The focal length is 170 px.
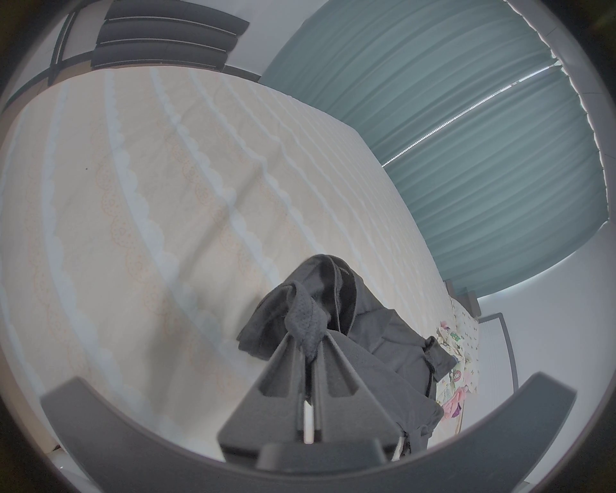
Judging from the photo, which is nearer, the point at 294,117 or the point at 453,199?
the point at 294,117

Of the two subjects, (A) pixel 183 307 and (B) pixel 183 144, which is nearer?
(A) pixel 183 307

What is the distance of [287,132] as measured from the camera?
30.0 centimetres

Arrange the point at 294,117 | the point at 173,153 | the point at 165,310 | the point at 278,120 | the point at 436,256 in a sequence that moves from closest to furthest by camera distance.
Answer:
the point at 165,310
the point at 173,153
the point at 278,120
the point at 294,117
the point at 436,256

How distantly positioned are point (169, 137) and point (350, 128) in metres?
1.064

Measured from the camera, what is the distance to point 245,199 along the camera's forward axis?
6.57 inches

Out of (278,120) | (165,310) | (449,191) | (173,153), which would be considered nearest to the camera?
(165,310)

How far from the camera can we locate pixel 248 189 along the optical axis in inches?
6.87

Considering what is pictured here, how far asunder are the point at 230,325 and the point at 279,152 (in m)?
0.252

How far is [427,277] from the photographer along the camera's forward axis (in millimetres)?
661

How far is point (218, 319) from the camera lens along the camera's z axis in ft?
0.360

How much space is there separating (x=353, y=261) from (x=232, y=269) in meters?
0.187

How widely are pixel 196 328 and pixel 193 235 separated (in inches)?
2.80

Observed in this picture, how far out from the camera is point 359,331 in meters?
0.180

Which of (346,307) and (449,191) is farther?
(449,191)

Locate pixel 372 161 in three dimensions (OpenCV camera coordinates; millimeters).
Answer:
(358, -467, 819)

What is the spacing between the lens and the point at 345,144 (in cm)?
55.8

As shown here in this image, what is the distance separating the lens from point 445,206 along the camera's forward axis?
44.85 inches

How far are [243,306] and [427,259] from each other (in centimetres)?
102.4

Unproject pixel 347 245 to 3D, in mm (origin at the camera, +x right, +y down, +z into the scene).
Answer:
(65, -1, 265)

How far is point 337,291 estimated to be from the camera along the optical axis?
0.166 metres

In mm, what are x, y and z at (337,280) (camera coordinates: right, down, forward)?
(30, 34, 166)

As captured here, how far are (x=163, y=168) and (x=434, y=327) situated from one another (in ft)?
2.602
